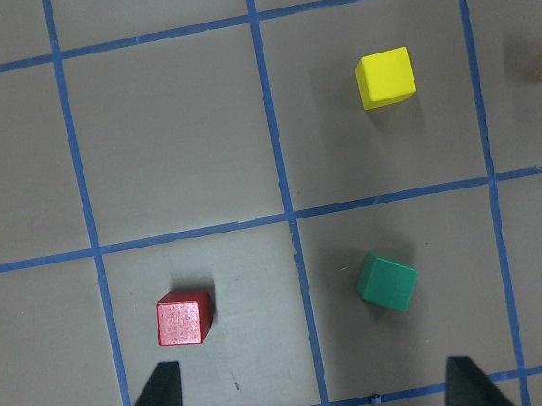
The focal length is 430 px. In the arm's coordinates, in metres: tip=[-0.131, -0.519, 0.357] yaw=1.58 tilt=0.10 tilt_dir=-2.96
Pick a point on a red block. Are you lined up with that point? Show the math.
Red block: at (183, 311)
Where the gripper would land: (294, 254)
Error right in the image: about -0.125 m
Error up in the image: about -0.056 m
Image right, in the arm's axes = (cos(yaw), sin(yaw)) = (cos(1.58), sin(1.58)) = (-0.009, 1.000)
Image up, in the arm's axes = (-sin(yaw), cos(yaw)) = (-1.000, -0.009)
Move = error right * image right + error up * image up = -0.125 * (-0.009, 1.000) + (-0.056) * (-1.000, -0.009) = (0.057, -0.124) m
New position = tip + move = (-0.131, -0.519) + (0.057, -0.124) = (-0.074, -0.643) m
Distance to move = sqrt(0.057^2 + (-0.124)^2) = 0.136 m
Lined up (within 0.02 m)? 0.136 >= 0.02, so no
